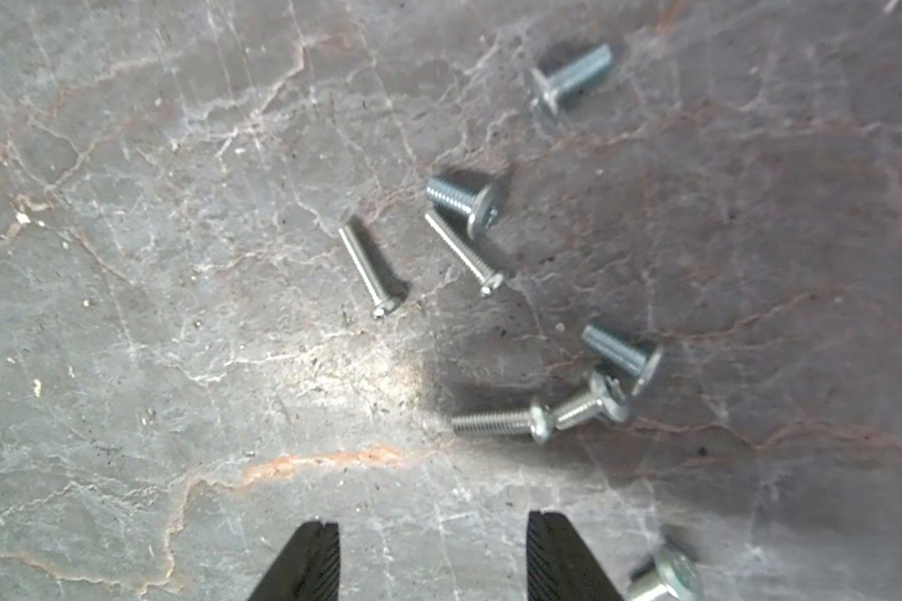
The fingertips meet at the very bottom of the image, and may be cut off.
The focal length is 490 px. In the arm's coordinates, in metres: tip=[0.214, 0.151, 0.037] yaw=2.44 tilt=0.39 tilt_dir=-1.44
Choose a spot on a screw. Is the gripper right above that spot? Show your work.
Screw: pixel (484, 271)
Going straight down, the gripper lands at: (471, 465)
Offset right in the picture ≈ 0.003 m
Offset up in the picture ≈ 0.047 m
Picture right, in the arm's axes = (cos(yaw), sin(yaw)) = (cos(2.44), sin(2.44)) = (-0.764, 0.645)
Picture up, in the arm's axes = (-sin(yaw), cos(yaw)) = (-0.645, -0.764)
Move = offset right × picture right + offset up × picture up = 0.003 × (-0.764, 0.645) + 0.047 × (-0.645, -0.764) = (-0.033, -0.034) m
Goal = tip + move = (0.214, 0.151) + (-0.033, -0.034) = (0.181, 0.117) m
Distance to move = √((-0.033)² + (-0.034)²) = 0.047 m
Lined up (within 0.02 m)? 0.047 ≥ 0.02, so no
